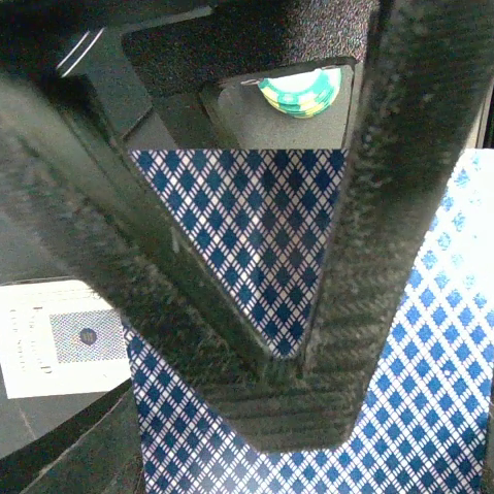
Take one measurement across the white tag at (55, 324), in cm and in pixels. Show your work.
Actual size ~ 6.5 cm
Endpoints: (51, 282), (64, 394)
Size in pixels = sqrt((64 - 51)**2 + (394 - 282)**2) = 113 px
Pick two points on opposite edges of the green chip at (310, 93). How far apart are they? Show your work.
Actual size ~ 3.8 cm
Endpoints: (267, 101), (339, 88)
Size in pixels = sqrt((339 - 267)**2 + (101 - 88)**2) = 73 px
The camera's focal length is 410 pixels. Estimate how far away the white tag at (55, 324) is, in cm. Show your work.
Depth = focal length * actual size / size in pixels = 410 * 6.5 / 113 = 23.6 cm
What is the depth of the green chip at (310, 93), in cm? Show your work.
Depth = focal length * actual size / size in pixels = 410 * 3.8 / 73 = 21.3 cm
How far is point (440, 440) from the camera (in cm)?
7.5
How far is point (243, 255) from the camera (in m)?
0.072
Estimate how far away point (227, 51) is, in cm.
8.5
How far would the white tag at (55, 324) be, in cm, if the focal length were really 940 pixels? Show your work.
Depth = focal length * actual size / size in pixels = 940 * 6.5 / 113 = 54.1 cm
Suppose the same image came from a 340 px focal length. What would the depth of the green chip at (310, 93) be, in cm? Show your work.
Depth = focal length * actual size / size in pixels = 340 * 3.8 / 73 = 17.7 cm
